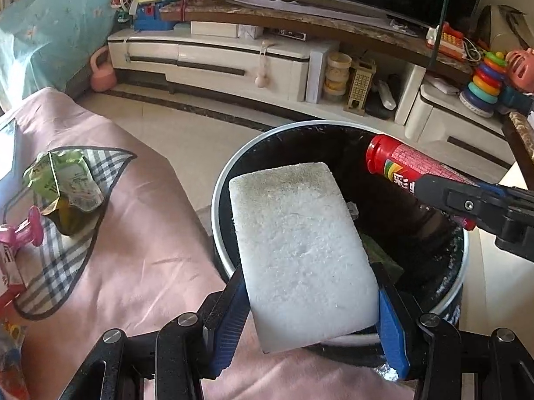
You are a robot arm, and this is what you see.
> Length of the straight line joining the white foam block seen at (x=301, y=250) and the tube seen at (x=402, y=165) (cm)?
~10.5 cm
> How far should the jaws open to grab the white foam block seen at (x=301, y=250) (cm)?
Around 4.7 cm across.
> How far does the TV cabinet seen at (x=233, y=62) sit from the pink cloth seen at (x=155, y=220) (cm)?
Around 95.2 cm, point to point.
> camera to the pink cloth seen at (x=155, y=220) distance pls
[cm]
18.4 cm or so.
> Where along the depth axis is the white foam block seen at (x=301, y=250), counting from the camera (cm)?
That's 9.9 cm.
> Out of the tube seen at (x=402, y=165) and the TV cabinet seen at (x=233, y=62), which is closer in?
The tube is nearer.
